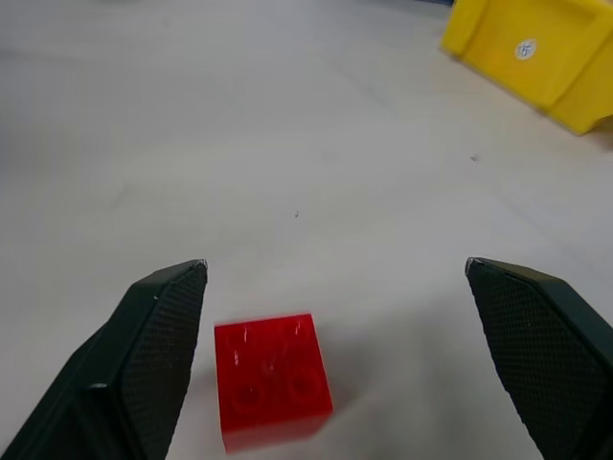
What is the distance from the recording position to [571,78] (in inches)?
12.09

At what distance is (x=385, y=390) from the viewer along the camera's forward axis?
130 mm

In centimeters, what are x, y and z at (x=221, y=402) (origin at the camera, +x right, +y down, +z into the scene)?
(-2.1, 4.5, 9.8)

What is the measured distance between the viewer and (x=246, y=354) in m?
0.107

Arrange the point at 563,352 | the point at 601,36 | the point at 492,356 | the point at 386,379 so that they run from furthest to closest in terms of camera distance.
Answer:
the point at 601,36 > the point at 386,379 > the point at 492,356 > the point at 563,352

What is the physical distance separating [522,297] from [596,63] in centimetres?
31.7

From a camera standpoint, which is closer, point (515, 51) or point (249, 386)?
point (249, 386)

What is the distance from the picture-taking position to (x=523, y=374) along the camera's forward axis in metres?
0.077

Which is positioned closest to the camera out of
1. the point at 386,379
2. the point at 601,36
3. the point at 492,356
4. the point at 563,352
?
the point at 563,352

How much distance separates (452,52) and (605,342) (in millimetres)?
381

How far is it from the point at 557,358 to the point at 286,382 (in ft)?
0.214

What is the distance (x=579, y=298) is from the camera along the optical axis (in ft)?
0.234

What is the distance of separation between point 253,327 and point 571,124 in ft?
1.154

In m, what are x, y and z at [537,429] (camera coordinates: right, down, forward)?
(0.046, 0.039, 0.073)

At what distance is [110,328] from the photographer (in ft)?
0.212

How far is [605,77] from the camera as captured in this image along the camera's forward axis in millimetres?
291

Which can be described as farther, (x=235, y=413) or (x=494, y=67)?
(x=494, y=67)

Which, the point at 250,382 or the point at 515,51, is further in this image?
the point at 515,51

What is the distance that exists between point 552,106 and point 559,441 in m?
0.347

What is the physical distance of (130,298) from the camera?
7.2 cm

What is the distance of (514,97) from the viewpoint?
34.3 cm

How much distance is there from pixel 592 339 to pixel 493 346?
0.029 m

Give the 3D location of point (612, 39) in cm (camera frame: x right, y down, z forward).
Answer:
(23.3, -14.2, 27.9)
